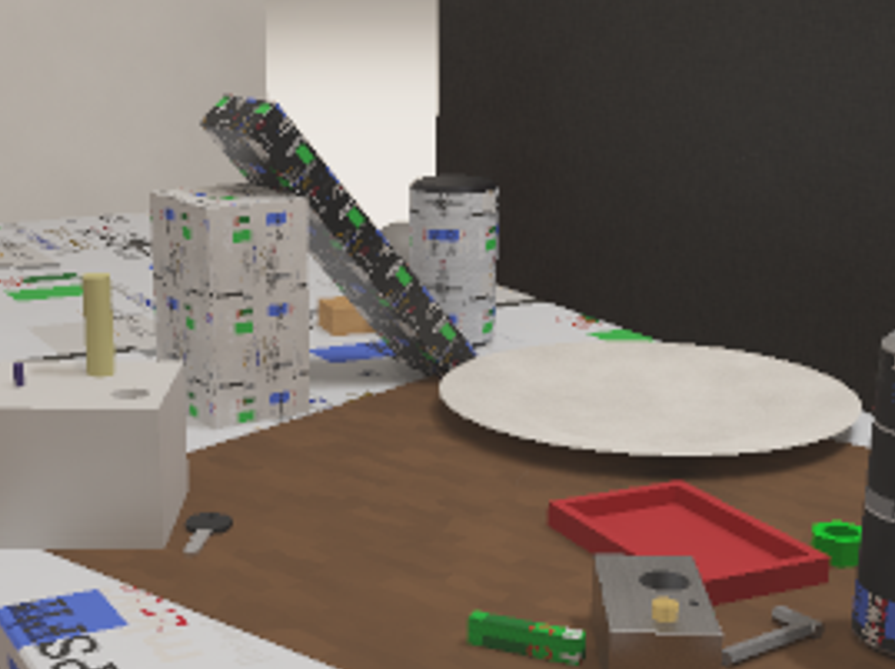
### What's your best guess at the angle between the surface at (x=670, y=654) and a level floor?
~90°

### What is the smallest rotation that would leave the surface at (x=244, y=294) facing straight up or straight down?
~90°

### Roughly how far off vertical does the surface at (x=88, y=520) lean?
~0°

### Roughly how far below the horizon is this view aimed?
~14°

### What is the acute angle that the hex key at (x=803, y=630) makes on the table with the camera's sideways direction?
~38°

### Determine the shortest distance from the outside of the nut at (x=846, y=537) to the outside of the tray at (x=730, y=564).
~1.1 cm

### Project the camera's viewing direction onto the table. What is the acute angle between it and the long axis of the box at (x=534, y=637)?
~67°

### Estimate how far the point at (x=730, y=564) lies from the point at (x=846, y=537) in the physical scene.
~6.6 cm

